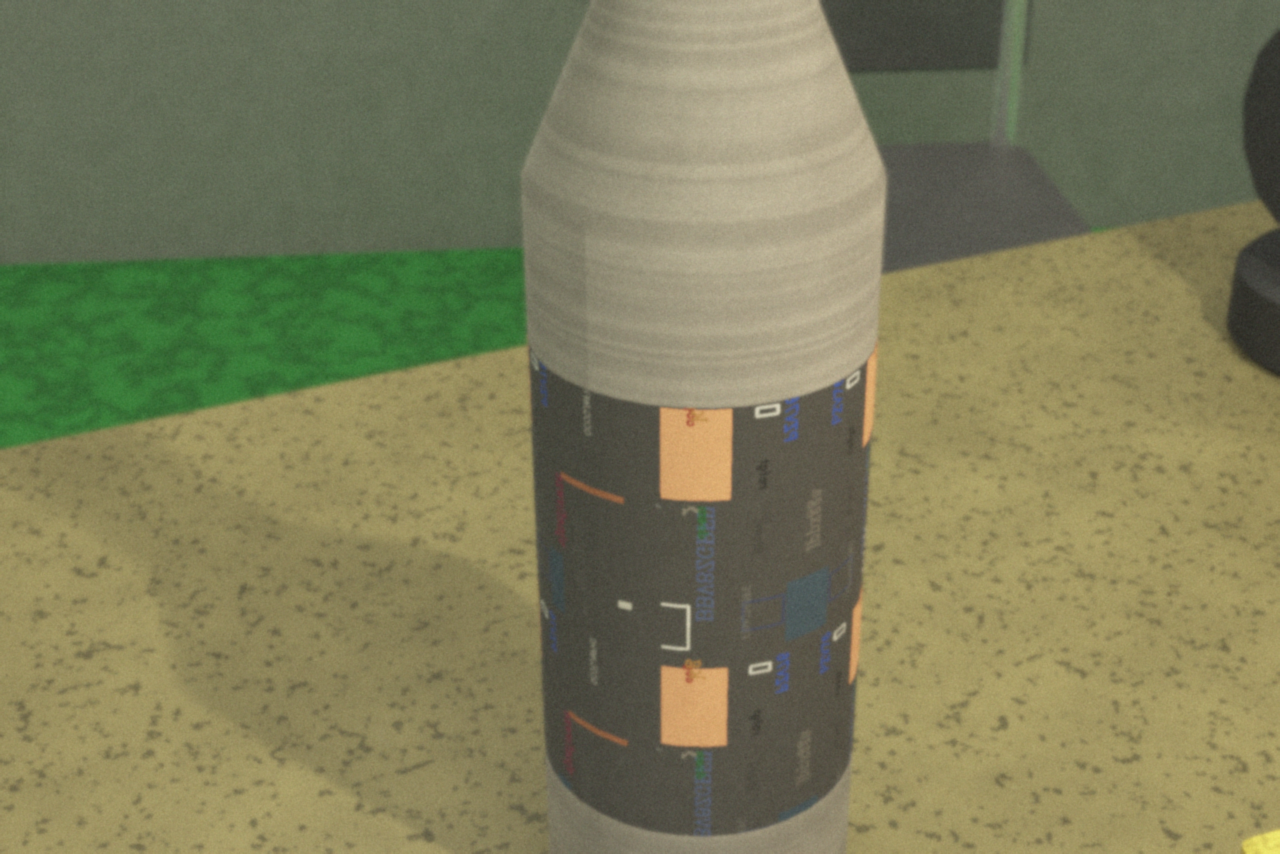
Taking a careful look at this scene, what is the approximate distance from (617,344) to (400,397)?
0.351 meters

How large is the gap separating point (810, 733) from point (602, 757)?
4.8 cm

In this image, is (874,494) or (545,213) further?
(874,494)

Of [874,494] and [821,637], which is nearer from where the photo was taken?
[821,637]

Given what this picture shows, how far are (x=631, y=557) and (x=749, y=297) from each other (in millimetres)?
65

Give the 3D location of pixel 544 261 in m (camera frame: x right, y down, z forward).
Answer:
(-0.019, -0.033, 0.355)

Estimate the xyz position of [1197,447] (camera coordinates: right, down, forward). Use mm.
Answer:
(205, 8, 646)

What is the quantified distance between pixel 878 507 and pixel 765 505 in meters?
0.253

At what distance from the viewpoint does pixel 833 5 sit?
1988 millimetres

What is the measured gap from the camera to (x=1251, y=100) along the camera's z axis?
69.3 centimetres

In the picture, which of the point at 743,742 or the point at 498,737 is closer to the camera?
the point at 743,742

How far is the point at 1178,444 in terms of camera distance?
64.8 centimetres

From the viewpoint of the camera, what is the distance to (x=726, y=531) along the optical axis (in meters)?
0.364

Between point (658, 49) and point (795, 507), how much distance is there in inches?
3.89

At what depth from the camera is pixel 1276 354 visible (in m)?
0.690

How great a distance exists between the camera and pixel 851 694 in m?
0.413

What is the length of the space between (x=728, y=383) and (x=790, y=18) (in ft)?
0.234

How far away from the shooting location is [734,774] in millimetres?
394

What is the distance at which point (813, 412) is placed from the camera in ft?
1.176

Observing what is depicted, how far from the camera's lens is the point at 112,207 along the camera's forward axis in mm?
2948

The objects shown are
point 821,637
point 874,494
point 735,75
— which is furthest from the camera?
point 874,494

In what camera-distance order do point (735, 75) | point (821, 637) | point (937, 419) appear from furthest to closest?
point (937, 419), point (821, 637), point (735, 75)

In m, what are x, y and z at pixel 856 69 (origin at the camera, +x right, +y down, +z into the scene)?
(0.249, -0.412, 2.025)
